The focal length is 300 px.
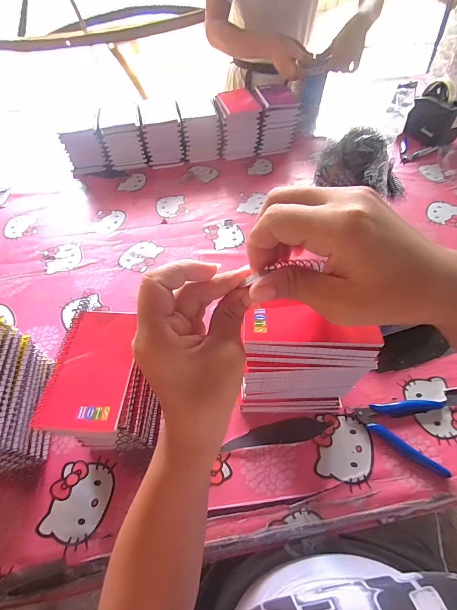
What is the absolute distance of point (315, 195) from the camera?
6.39 inches

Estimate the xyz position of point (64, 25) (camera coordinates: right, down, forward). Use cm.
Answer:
(-68.8, -117.6, 127.9)

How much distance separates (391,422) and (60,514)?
408 mm

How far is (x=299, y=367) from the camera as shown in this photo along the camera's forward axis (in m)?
0.313

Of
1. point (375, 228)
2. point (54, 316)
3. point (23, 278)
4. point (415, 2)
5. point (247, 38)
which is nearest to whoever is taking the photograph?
point (375, 228)

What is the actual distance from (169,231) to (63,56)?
1.361 m

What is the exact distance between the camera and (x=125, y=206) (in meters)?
0.680

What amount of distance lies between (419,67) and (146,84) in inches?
56.10

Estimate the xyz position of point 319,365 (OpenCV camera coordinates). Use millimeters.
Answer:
(93, 62, 310)

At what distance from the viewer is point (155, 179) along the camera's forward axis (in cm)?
73.3

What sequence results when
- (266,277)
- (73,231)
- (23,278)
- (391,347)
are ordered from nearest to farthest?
(266,277)
(391,347)
(23,278)
(73,231)

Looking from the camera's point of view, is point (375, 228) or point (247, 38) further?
point (247, 38)

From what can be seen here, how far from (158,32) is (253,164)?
1028 mm

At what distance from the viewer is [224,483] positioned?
35.9 cm

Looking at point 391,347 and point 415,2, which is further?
point 415,2

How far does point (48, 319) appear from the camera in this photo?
502mm

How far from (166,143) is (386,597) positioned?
0.831m

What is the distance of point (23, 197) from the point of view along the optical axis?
72.2 centimetres

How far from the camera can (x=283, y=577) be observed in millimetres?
298

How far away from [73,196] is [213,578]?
77.7cm

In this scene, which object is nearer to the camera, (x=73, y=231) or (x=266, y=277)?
(x=266, y=277)

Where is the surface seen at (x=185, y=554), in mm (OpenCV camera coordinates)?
(-34, 198, 242)

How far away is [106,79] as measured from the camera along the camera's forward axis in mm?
1437
